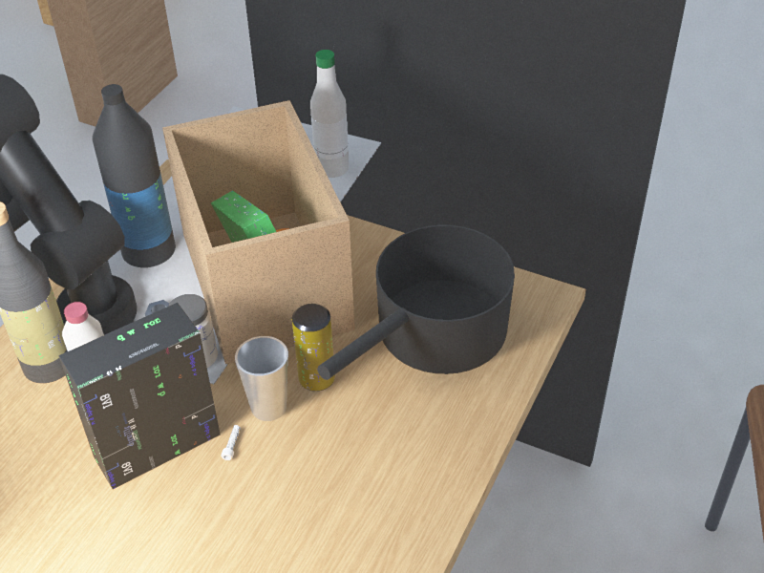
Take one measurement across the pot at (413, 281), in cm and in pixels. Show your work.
True size ≈ 21.2 cm
Edge pixels: (411, 231), (418, 369)
Apparent size = sqrt((418 - 411)^2 + (369 - 231)^2) = 138 px
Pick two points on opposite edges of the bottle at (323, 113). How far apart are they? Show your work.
True size ≈ 5.7 cm
Edge pixels: (311, 114), (346, 112)
Apparent size = sqrt((346 - 311)^2 + (114 - 112)^2) = 35 px
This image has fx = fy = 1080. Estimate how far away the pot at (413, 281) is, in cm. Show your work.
Depth = focal length * true size / apparent size = 1080 * 21.2 / 138 = 165.9 cm
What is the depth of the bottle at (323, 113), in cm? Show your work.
Depth = focal length * true size / apparent size = 1080 * 5.7 / 35 = 175.9 cm
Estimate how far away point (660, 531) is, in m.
2.379
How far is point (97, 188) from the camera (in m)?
3.251
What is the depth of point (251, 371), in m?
1.504
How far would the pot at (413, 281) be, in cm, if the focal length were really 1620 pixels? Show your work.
Depth = focal length * true size / apparent size = 1620 * 21.2 / 138 = 248.9 cm
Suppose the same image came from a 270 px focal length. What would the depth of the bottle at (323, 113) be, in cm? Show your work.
Depth = focal length * true size / apparent size = 270 * 5.7 / 35 = 44.0 cm
